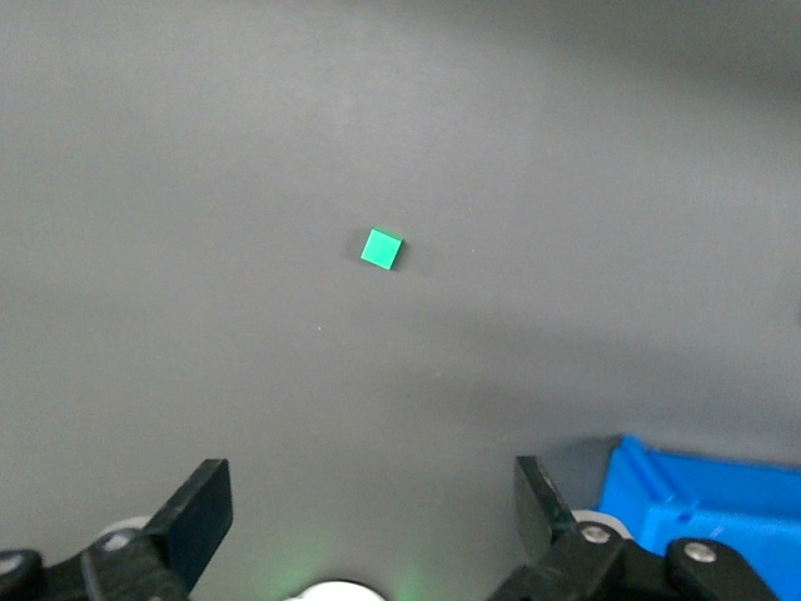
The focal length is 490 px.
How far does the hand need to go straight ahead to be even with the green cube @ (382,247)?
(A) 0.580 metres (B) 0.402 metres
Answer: (B)
